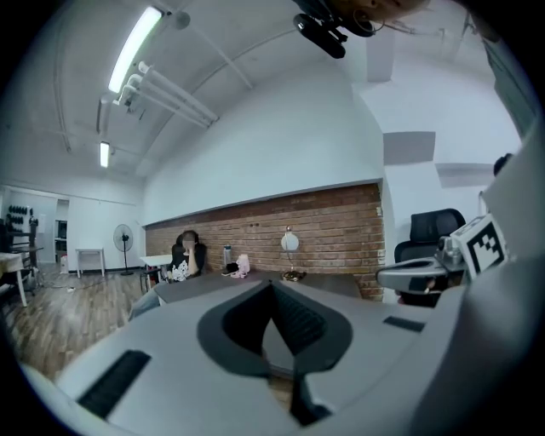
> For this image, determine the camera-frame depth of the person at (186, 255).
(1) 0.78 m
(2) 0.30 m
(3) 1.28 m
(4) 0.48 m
3
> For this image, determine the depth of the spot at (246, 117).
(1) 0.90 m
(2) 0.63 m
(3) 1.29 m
3
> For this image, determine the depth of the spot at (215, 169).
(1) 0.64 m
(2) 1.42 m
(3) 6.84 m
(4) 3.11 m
2
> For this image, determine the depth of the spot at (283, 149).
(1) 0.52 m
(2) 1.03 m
2
